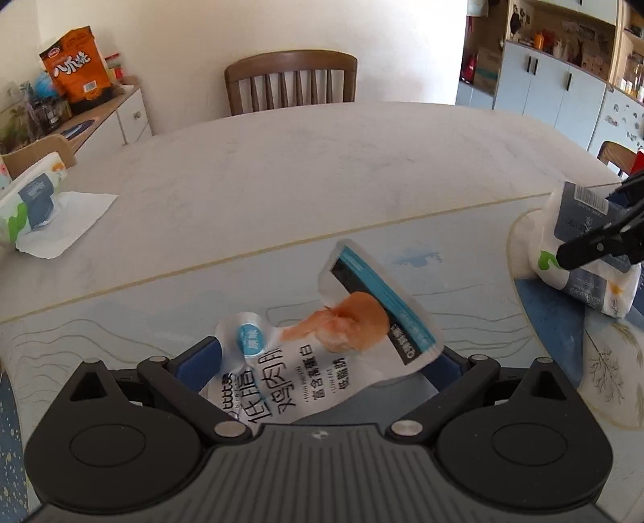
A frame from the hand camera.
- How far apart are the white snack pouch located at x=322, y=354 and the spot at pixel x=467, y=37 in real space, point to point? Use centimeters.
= 327.1
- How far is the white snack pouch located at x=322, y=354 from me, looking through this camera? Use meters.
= 0.122
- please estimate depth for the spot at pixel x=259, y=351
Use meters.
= 0.134
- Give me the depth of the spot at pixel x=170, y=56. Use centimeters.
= 70.6
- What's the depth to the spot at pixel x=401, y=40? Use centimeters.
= 88.1
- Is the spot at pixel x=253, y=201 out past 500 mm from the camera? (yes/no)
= no
